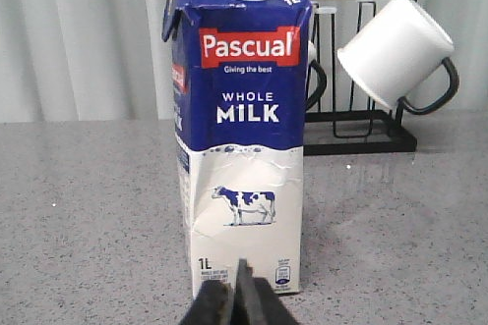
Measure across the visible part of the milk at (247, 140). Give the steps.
Real size: about 7.7 cm
Endpoints: (177, 143), (302, 138)
Apparent size = sqrt((302 - 177)^2 + (143 - 138)^2) = 125 px
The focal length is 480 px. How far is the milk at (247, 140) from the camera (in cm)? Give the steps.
Distance from the camera = focal length * real size / apparent size = 480 * 7.7 / 125 = 29.6 cm
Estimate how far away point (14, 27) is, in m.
0.666
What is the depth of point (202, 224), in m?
0.300
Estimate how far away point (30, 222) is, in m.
0.446
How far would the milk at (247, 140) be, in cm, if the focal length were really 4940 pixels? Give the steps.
Distance from the camera = focal length * real size / apparent size = 4940 * 7.7 / 125 = 304.3 cm
